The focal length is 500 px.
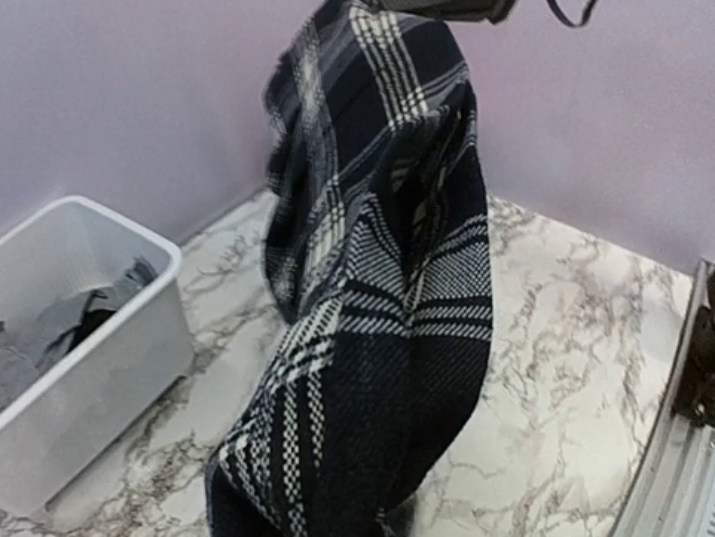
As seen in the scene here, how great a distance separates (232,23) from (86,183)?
1.091ft

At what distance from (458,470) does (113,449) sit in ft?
1.243

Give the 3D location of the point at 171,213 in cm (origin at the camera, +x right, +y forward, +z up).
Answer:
(-29.5, 75.8, 8.8)

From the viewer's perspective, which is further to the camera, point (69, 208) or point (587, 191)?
point (587, 191)

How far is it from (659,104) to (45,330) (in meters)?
0.879

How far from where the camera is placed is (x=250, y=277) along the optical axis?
70.4 centimetres

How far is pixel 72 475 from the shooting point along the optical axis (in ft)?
1.450

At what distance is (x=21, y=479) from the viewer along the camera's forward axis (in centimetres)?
37.6

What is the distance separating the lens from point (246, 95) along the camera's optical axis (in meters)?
0.783

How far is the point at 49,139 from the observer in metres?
0.545

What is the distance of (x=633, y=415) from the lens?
0.499 metres

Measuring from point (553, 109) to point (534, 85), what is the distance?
0.048m

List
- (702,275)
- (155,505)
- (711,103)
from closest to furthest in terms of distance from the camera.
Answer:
(155,505) → (711,103) → (702,275)

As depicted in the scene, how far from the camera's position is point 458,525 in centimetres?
43.0

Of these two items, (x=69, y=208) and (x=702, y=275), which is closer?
(x=69, y=208)

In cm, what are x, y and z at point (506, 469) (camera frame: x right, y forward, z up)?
(15.4, 47.1, -20.4)

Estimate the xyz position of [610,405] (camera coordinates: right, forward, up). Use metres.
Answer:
(0.291, 0.513, -0.156)

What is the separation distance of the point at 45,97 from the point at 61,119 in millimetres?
39

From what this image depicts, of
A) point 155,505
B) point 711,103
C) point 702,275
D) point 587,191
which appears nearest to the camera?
point 155,505

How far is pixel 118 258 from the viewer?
582mm

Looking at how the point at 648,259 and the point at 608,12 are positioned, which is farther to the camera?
the point at 648,259

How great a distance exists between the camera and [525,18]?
66.2 centimetres

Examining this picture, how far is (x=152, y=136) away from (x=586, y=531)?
0.738 m
